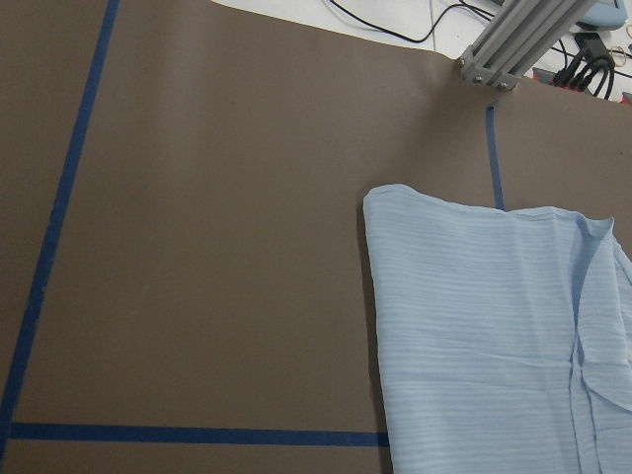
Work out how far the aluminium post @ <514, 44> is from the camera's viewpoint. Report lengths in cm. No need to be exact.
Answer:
~47 cm.
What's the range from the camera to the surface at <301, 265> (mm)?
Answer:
~382 mm.
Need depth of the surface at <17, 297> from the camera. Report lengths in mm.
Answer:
~316 mm.
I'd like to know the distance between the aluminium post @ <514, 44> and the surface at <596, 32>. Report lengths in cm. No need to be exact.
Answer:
~43 cm.
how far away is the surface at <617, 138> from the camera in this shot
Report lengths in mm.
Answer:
~550 mm.
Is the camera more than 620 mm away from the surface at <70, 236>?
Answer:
No.
